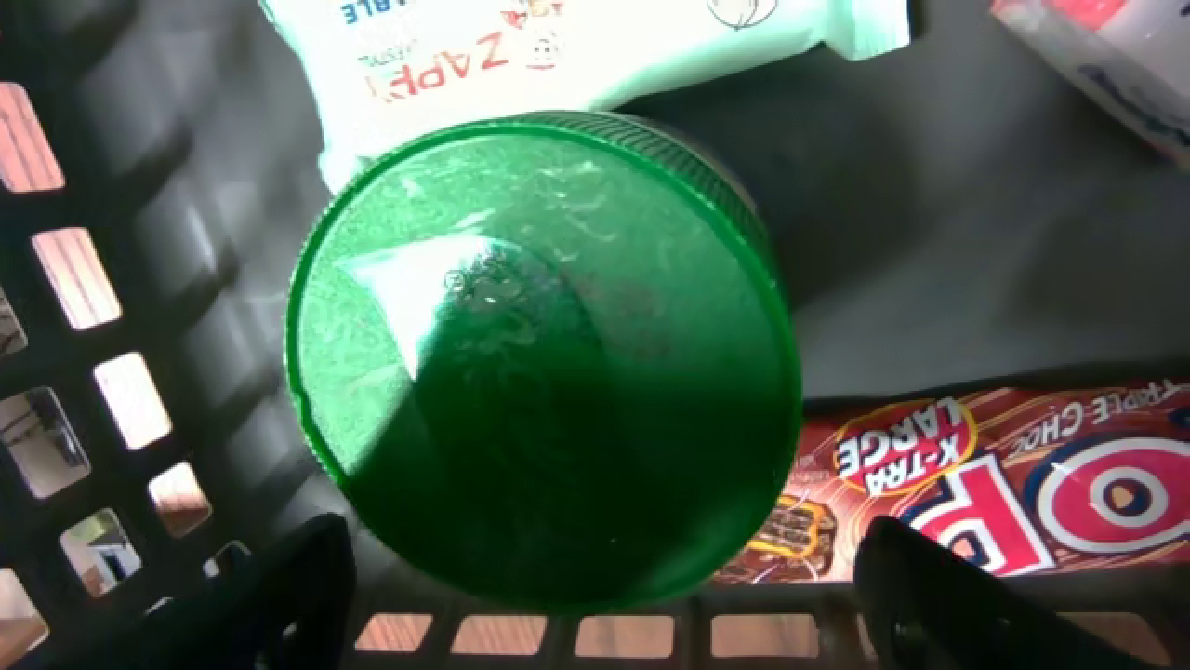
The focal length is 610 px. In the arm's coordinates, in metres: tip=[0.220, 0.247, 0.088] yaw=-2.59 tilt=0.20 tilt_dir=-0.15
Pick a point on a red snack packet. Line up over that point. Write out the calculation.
Red snack packet: at (1034, 475)
Spot straight below the gripper: (593, 549)
Error right in the picture: about 0.091 m
Error up in the picture: about -0.010 m, after correcting for the viewing angle (in raw pixels, the point is above the landing spot)
Picture right, in the arm's axes = (cos(yaw), sin(yaw)) = (cos(-2.59), sin(-2.59)) = (-0.852, -0.524)
Picture up, in the arm's axes = (-sin(yaw), cos(yaw)) = (0.524, -0.852)
Move = error right * picture right + error up * picture up = 0.091 * (-0.852, -0.524) + (-0.010) * (0.524, -0.852) = (-0.083, -0.039) m
Target = tip + move = (0.220, 0.247) + (-0.083, -0.039) = (0.137, 0.208) m
Distance to move = sqrt((-0.083)^2 + (-0.039)^2) = 0.092 m
Lined up before moving (within 0.02 m)? 0.092 >= 0.02, so no
